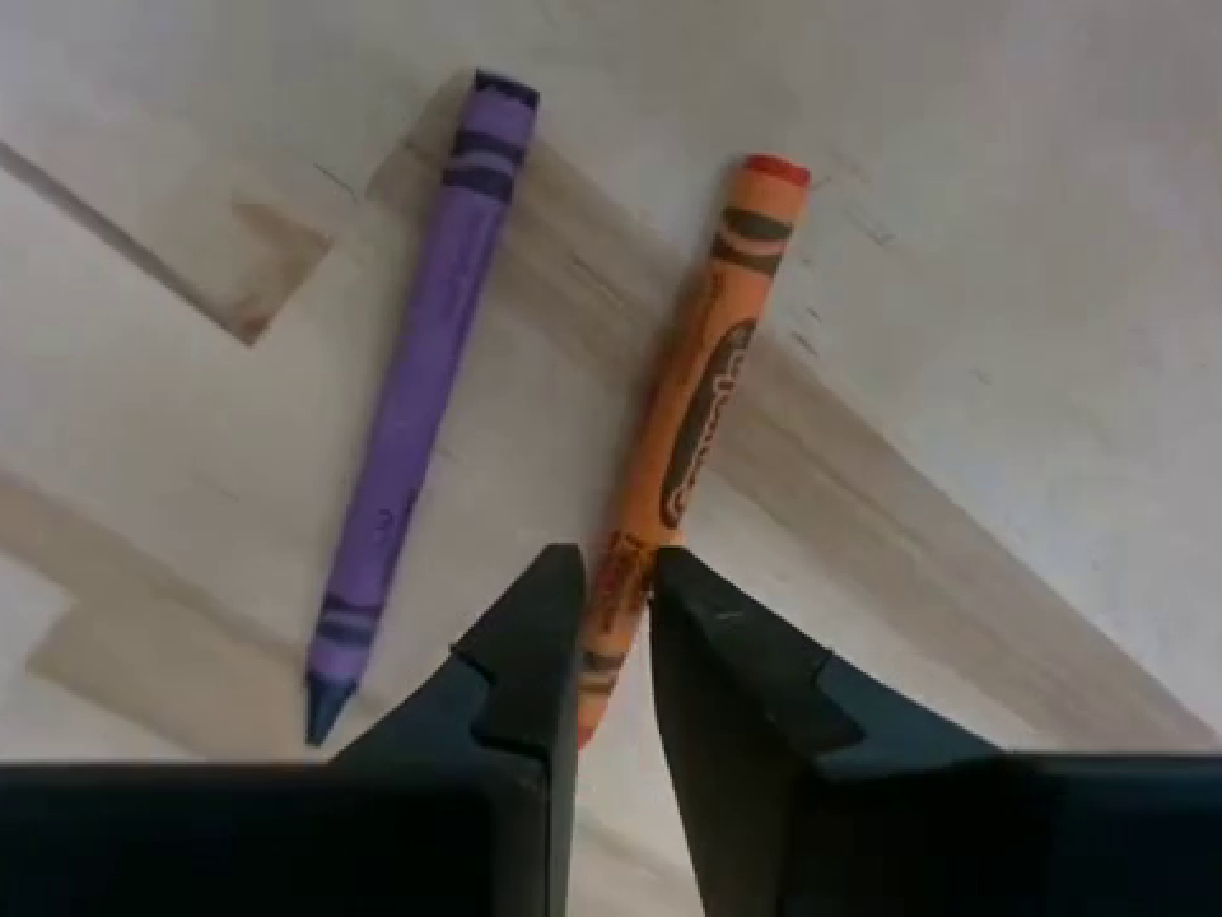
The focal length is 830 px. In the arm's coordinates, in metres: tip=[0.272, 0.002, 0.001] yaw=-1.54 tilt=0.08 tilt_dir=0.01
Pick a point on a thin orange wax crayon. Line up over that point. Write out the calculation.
Thin orange wax crayon: at (691, 416)
Going straight down, the gripper lands at: (630, 585)
Gap right in the image ≈ 0.008 m
Gap up in the image ≈ 0.023 m
Image right, in the arm's axes = (cos(yaw), sin(yaw)) = (cos(-1.54), sin(-1.54)) = (0.031, -1.000)
Image up, in the arm's axes = (-sin(yaw), cos(yaw)) = (1.000, 0.031)
Move = gap right * image right + gap up * image up = 0.008 * (0.031, -1.000) + 0.023 * (1.000, 0.031) = (0.023, -0.007) m
Goal = tip + move = (0.272, 0.002) + (0.023, -0.007) = (0.295, -0.005) m
Length of the move = sqrt(0.023^2 + (-0.007)^2) = 0.024 m
Already lined up (within 0.02 m)? 0.024 >= 0.02, so no
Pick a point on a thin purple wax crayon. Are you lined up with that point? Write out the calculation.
Thin purple wax crayon: at (411, 419)
Going straight down, the gripper lands at: (630, 585)
Gap right in the image ≈ -0.028 m
Gap up in the image ≈ 0.022 m
Image right, in the arm's axes = (cos(yaw), sin(yaw)) = (cos(-1.54), sin(-1.54)) = (0.031, -1.000)
Image up, in the arm's axes = (-sin(yaw), cos(yaw)) = (1.000, 0.031)
Move = gap right * image right + gap up * image up = -0.028 * (0.031, -1.000) + 0.022 * (1.000, 0.031) = (0.021, 0.029) m
Goal = tip + move = (0.272, 0.002) + (0.021, 0.029) = (0.293, 0.031) m
Length of the move = sqrt(0.021^2 + 0.029^2) = 0.036 m
Lined up (within 0.02 m)? 0.036 >= 0.02, so no
